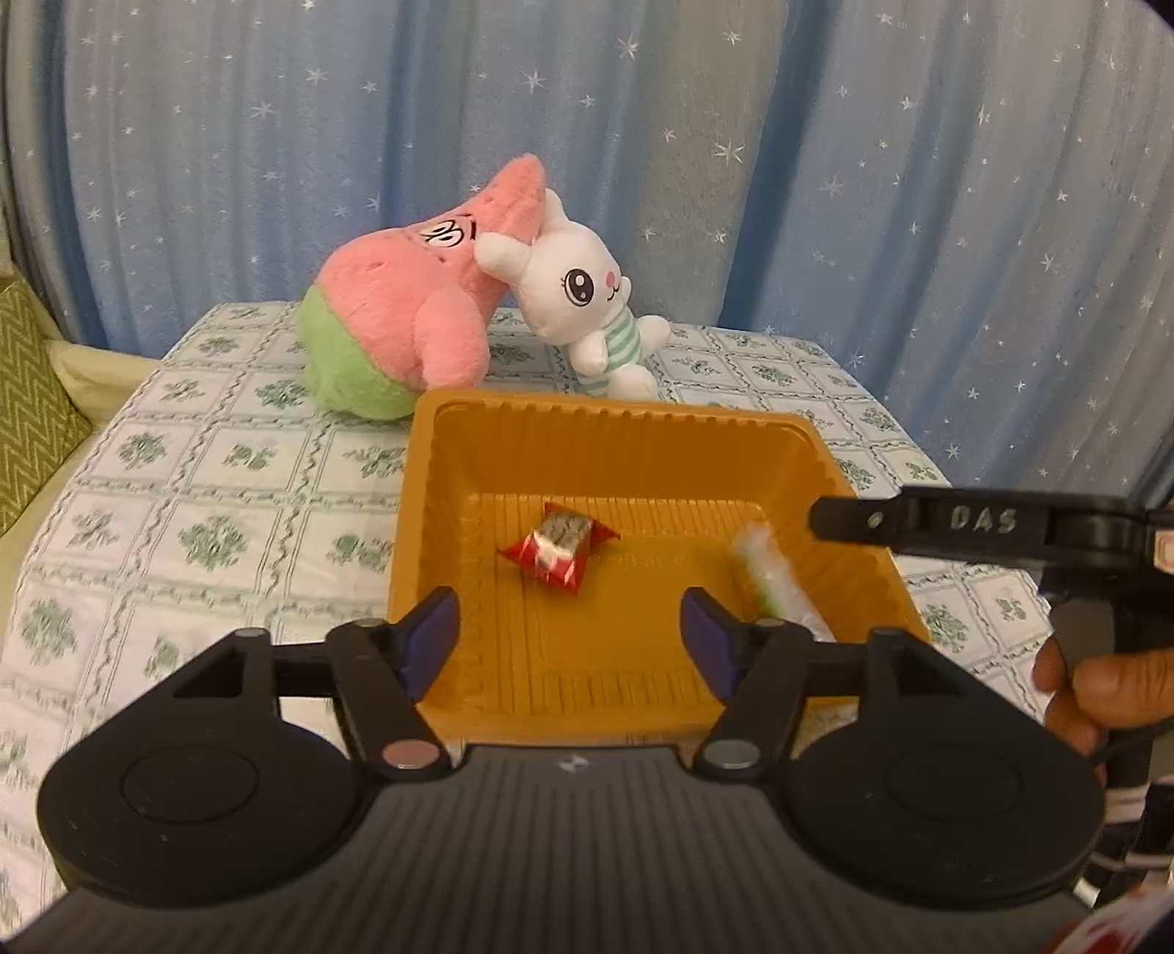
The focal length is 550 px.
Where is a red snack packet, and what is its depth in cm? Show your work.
Location: (556, 548)
Edge pixels: (534, 577), (581, 514)
Size in pixels = sqrt((581 - 534)^2 + (577 - 514)^2) = 79 px
Real size ≈ 4.6 cm
Distance from the camera = focal length * real size / size in pixels = 550 * 4.6 / 79 = 32.0 cm
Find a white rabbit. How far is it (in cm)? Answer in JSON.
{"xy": [569, 286], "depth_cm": 39.9}
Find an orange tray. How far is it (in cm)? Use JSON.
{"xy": [544, 664], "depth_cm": 27.5}
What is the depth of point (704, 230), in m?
0.595
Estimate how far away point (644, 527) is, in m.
0.364
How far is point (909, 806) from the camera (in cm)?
4.4
